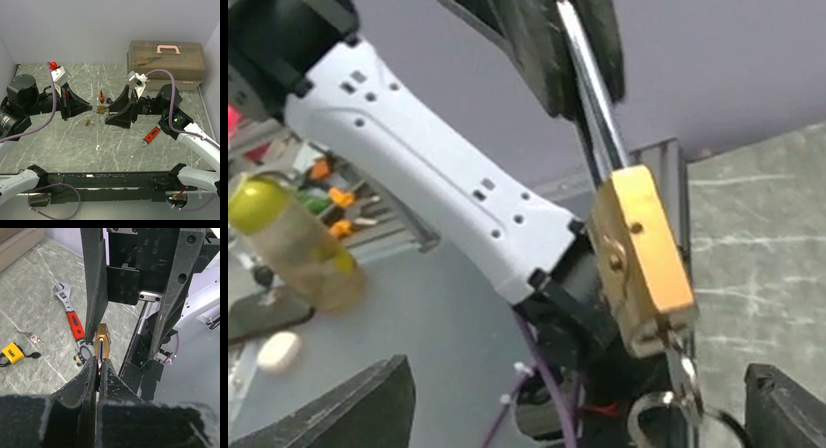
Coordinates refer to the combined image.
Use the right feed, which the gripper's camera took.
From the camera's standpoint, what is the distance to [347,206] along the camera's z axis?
104.8 centimetres

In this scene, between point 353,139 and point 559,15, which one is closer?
point 559,15

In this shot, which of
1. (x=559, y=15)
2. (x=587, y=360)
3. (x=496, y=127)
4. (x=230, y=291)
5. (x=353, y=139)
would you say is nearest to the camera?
(x=559, y=15)

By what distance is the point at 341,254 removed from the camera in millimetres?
892

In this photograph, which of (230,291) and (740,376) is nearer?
(740,376)

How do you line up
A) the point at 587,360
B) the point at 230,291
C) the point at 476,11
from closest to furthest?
1. the point at 476,11
2. the point at 587,360
3. the point at 230,291

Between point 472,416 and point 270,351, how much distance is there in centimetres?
30.2

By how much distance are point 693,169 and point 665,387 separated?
0.272 metres

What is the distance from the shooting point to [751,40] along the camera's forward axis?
0.724 m

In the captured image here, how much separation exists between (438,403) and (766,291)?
31.0 cm

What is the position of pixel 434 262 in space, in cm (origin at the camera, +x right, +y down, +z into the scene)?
(-10.0, 4.4, 87.7)

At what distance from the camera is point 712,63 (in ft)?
2.441

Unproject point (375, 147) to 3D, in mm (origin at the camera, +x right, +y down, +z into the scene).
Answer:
(-94, -47, 506)

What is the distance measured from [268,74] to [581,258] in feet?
0.729

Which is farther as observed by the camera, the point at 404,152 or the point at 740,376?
the point at 740,376

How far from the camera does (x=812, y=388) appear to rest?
0.533m

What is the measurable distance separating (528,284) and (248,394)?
490 mm

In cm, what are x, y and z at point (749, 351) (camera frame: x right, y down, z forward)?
(17.1, 9.8, 58.4)

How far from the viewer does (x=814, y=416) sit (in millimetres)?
106

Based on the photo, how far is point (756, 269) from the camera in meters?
0.639

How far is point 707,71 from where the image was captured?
29.56 inches

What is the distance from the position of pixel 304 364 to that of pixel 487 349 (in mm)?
241

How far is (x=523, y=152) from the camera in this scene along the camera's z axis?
855 millimetres
